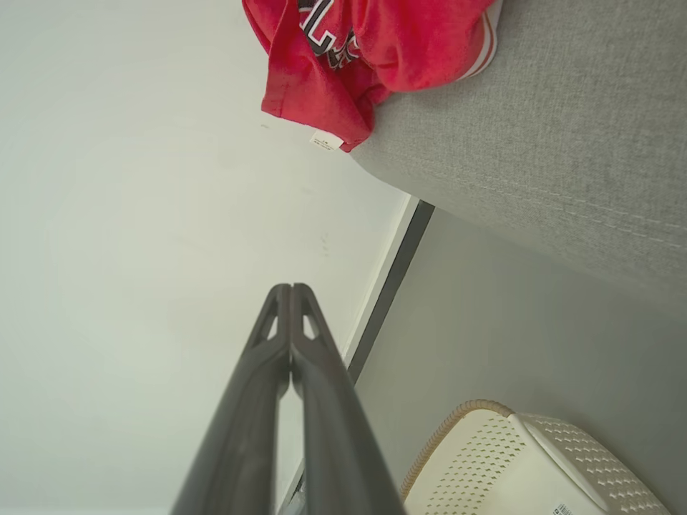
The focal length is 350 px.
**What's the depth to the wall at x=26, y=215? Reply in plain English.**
The estimated depth of the wall at x=26, y=215 from the camera is 52.6 cm.

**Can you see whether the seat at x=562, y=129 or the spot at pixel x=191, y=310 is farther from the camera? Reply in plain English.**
Between the seat at x=562, y=129 and the spot at pixel x=191, y=310, the one lying at greater depth is the spot at pixel x=191, y=310.

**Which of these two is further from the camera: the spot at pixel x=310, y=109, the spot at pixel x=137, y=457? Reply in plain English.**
Measured from the camera, the farther of the spot at pixel x=310, y=109 and the spot at pixel x=137, y=457 is the spot at pixel x=137, y=457.

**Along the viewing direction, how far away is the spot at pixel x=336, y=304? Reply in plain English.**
The camera sees the spot at pixel x=336, y=304 at a depth of 77.3 cm.

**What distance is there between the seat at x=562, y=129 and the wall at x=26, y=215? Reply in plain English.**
The vector from the seat at x=562, y=129 to the wall at x=26, y=215 has a length of 72.5 cm.

